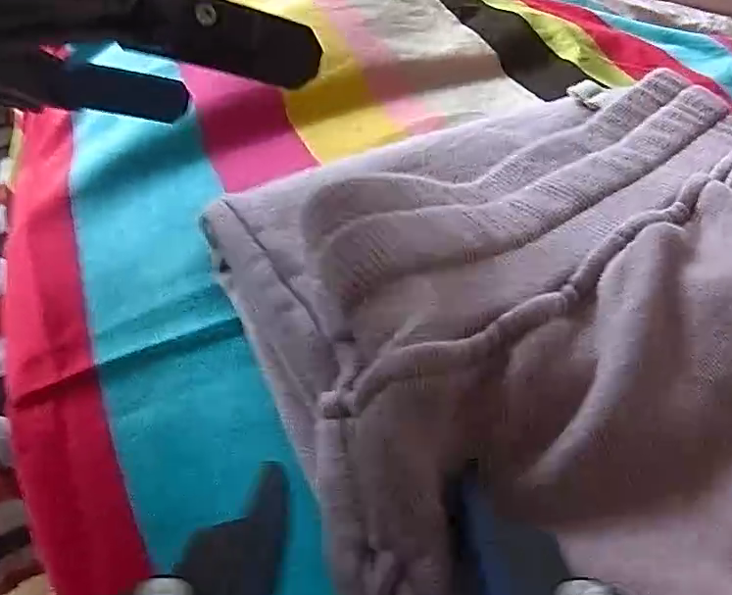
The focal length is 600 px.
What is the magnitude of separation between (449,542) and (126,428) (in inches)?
4.23

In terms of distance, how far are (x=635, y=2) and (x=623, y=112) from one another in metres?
0.81

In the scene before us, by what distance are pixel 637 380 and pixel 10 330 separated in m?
0.21

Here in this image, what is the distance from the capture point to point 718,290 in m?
0.13

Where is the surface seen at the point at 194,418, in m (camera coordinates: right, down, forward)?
(-0.051, 0.036, 0.173)

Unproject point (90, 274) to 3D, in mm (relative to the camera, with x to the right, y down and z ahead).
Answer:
(-106, -10, 216)

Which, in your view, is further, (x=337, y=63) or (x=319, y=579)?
(x=337, y=63)

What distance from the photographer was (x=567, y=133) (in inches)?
7.53

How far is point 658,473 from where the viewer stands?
11.8 cm

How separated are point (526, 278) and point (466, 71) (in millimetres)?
206

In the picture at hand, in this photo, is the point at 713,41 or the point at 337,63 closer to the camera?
the point at 337,63

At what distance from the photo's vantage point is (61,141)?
0.28 metres

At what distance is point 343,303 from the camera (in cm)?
14.3

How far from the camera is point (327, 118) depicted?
28.4 cm

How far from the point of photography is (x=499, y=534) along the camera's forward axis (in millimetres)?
88

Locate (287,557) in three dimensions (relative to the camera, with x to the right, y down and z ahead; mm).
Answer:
(-20, 66, 143)

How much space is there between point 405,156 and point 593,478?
121 mm

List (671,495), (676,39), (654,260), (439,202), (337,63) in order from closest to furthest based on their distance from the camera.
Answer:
1. (671,495)
2. (654,260)
3. (439,202)
4. (337,63)
5. (676,39)

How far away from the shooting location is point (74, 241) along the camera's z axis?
22.9 cm

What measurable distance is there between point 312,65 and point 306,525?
0.393 feet

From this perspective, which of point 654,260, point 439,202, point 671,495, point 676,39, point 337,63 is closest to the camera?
point 671,495

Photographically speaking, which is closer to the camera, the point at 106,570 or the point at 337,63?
the point at 106,570

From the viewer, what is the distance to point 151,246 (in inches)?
8.86
